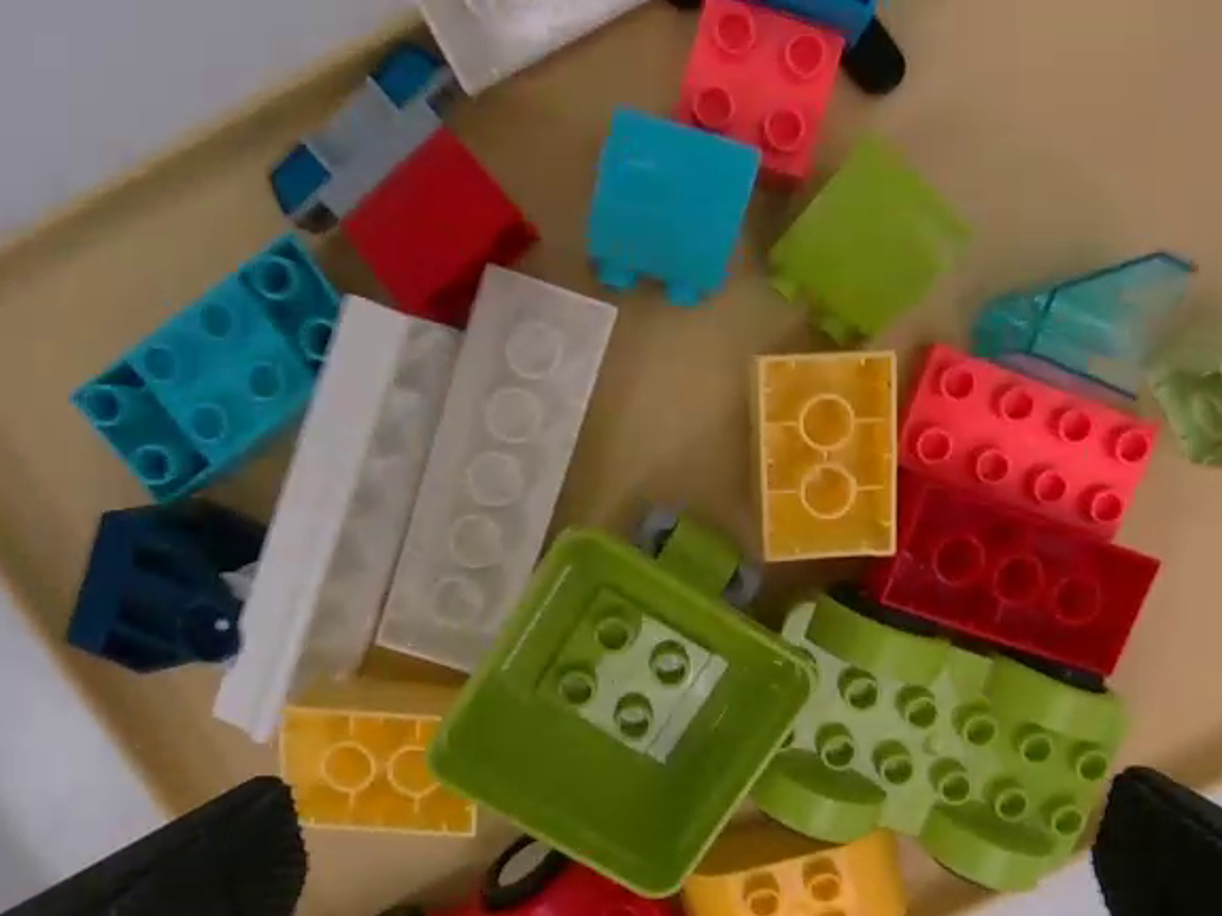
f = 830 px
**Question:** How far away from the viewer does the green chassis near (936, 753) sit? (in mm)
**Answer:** Close to 208 millimetres.

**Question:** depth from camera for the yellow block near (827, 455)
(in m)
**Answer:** 0.196 metres, roughly.

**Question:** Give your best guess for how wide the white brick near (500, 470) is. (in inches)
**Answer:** Something like 1.3 inches.

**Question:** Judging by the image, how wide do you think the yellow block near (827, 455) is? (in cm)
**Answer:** About 3.3 centimetres, judging by the image.

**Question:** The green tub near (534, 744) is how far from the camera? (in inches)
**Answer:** I'd say 7.2 inches.

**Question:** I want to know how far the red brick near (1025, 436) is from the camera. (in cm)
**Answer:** The red brick near (1025, 436) sits about 20.7 centimetres away.

